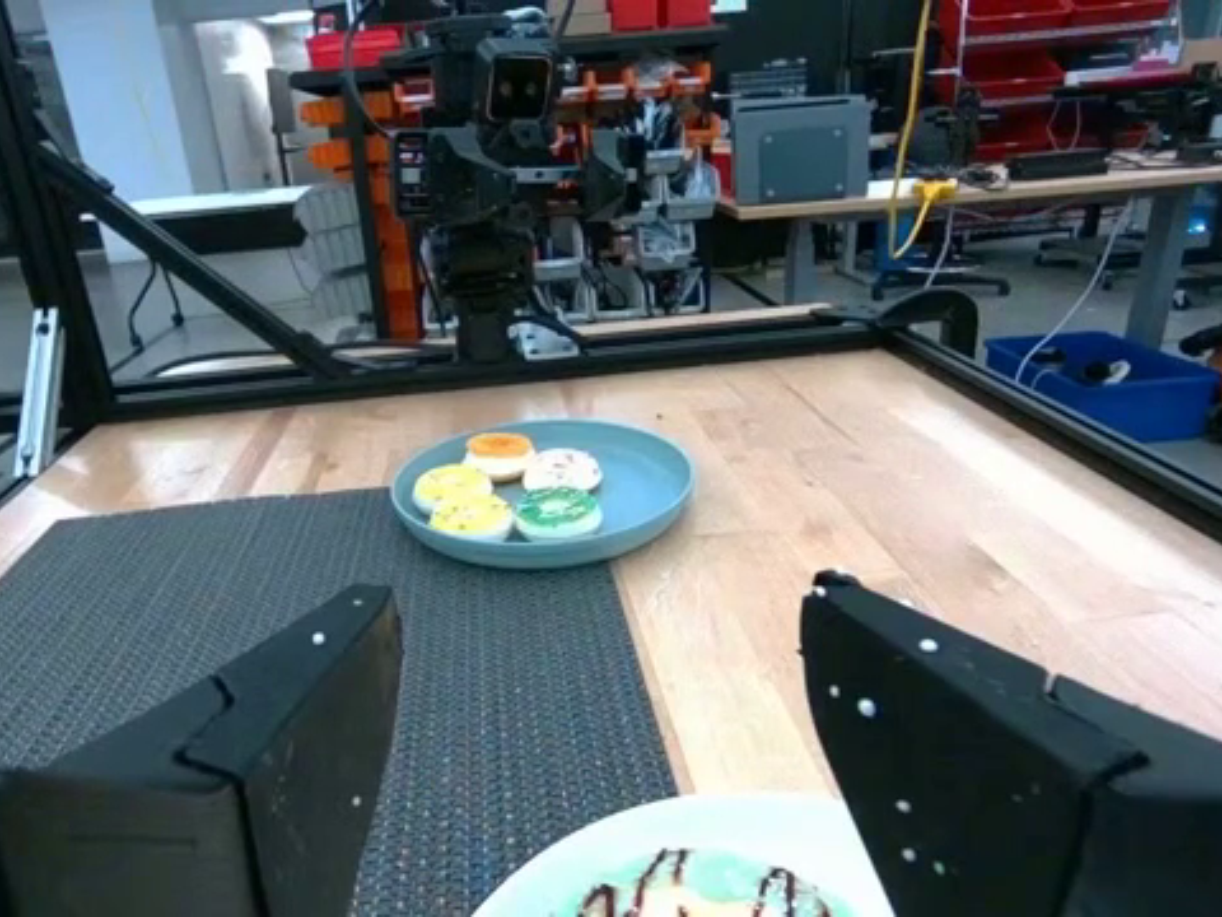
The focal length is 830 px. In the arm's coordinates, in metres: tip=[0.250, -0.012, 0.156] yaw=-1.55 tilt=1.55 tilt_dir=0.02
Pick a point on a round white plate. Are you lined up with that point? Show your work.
Round white plate: pixel (785, 829)
Spot straight below the gripper: below the picture
Offset right in the picture ≈ 0.055 m
Offset up in the picture ≈ 0.096 m
Picture right, in the arm's axes = (cos(yaw), sin(yaw)) = (cos(-1.55), sin(-1.55)) = (0.021, -1.000)
Picture up, in the arm's axes = (-sin(yaw), cos(yaw)) = (1.000, 0.021)
Move = offset right × picture right + offset up × picture up = 0.055 × (0.021, -1.000) + 0.096 × (1.000, 0.021) = (0.097, -0.053) m
Goal = tip + move = (0.250, -0.012) + (0.097, -0.053) = (0.347, -0.065) m
Distance to move = √(0.097² + (-0.053)²) = 0.111 m
Lined up (within 0.02 m)? 0.111 ≥ 0.02, so no
